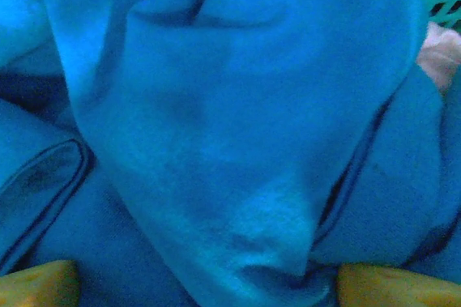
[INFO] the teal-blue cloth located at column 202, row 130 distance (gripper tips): 45mm.
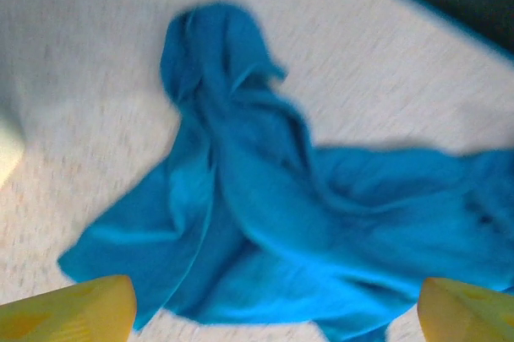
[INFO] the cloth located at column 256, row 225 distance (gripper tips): 160mm.
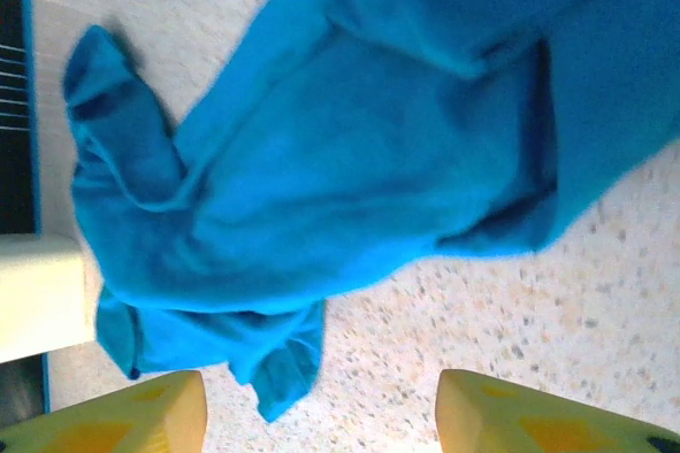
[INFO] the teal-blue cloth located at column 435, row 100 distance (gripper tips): 100mm.
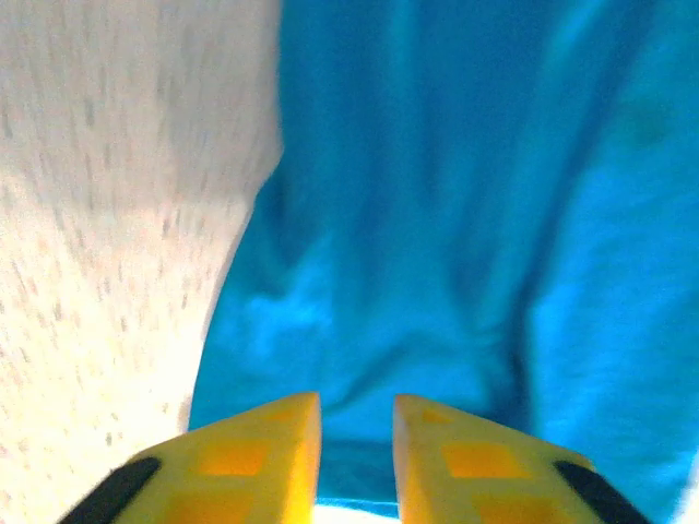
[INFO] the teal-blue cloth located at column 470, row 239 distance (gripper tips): 97mm.
